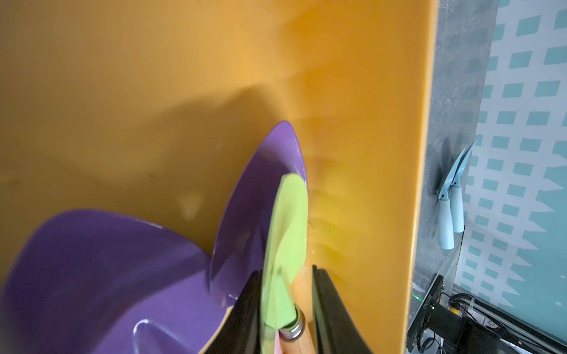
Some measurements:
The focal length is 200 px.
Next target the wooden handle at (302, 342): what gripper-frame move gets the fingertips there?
Right 0.4 in, down 2.7 in, forward 0.3 in.
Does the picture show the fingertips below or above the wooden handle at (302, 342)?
Above.
